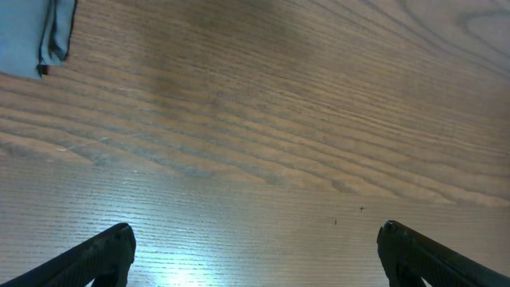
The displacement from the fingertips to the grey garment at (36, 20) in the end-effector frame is 167 millimeters left, 71 millimeters up and 145 millimeters forward.
